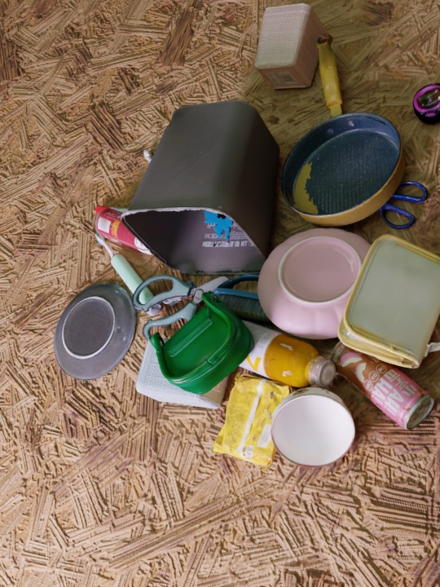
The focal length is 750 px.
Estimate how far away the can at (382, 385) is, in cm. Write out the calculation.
Edges: (336, 343), (425, 418)
Actual size ≈ 15.7 cm
Size in the image = √((425 − 336)² + (418 − 343)²) = 116 px
Distance = focal length × actual size / size in the image = 750 × 15.7 / 116 = 101.5 cm
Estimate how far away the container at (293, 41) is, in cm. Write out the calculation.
Edges: (288, 4), (288, 89)
Actual size ≈ 14.4 cm
Size in the image = 89 − 4 = 85 px
Distance = focal length × actual size / size in the image = 750 × 14.4 / 85 = 127.1 cm
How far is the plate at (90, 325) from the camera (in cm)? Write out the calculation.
Edges: (95, 283), (95, 379)
Actual size ≈ 16.6 cm
Size in the image = 379 − 283 = 96 px
Distance = focal length × actual size / size in the image = 750 × 16.6 / 96 = 129.7 cm
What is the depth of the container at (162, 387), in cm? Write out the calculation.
Edges: (140, 365), (222, 402)
Actual size ≈ 13.7 cm
Size in the image = √((222 − 140)² + (402 − 365)²) = 90 px
Distance = focal length × actual size / size in the image = 750 × 13.7 / 90 = 114.2 cm
